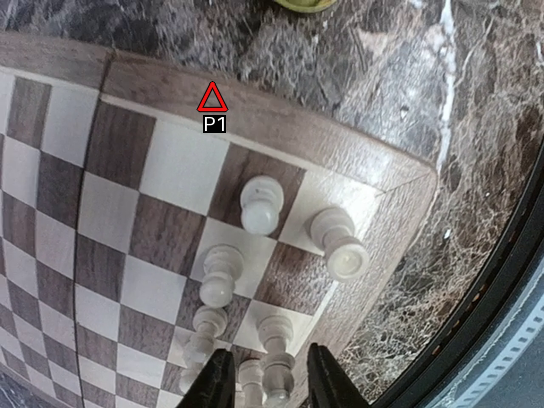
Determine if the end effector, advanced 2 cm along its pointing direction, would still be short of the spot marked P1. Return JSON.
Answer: {"result": true}
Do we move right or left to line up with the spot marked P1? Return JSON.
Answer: {"result": "left"}
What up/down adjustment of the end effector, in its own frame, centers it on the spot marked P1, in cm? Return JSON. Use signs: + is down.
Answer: {"down_cm": -8.2}
